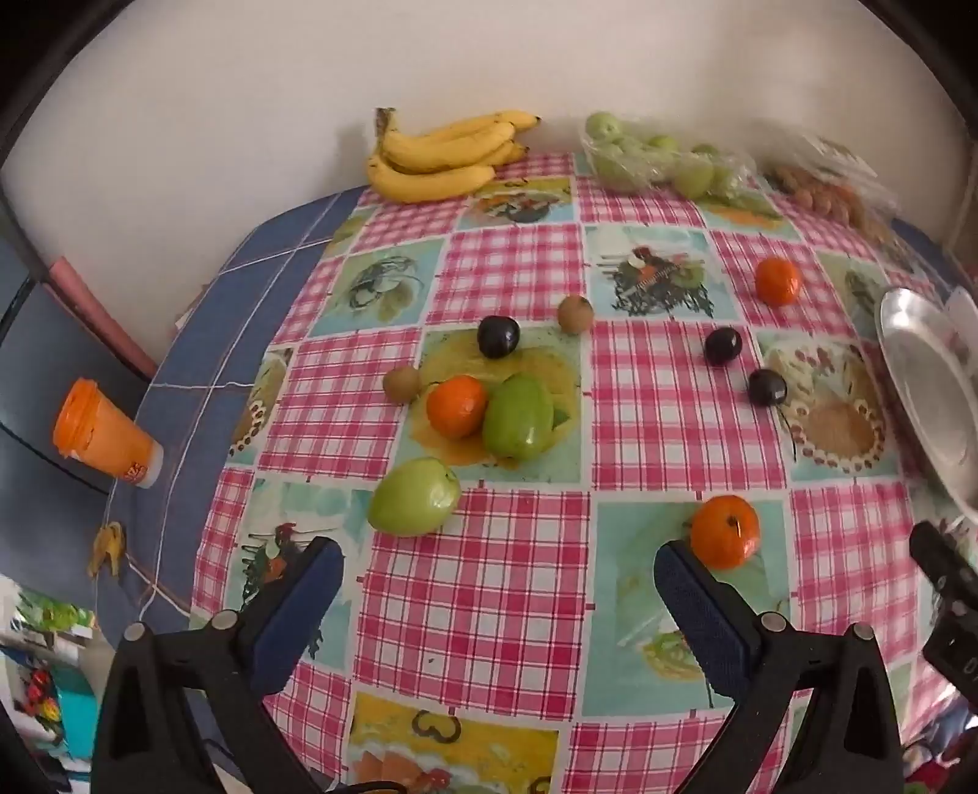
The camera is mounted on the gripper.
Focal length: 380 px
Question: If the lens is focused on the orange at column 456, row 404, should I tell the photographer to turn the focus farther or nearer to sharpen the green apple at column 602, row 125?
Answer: Farther.

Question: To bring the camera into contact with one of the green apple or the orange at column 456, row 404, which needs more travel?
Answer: The green apple.

